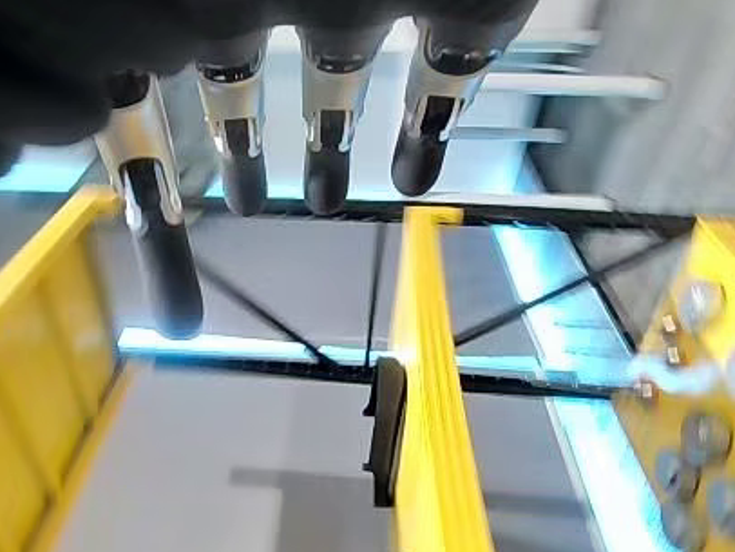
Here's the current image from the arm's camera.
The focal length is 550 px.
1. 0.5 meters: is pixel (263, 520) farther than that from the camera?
yes
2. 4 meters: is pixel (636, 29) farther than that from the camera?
no
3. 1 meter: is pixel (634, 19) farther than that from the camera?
yes
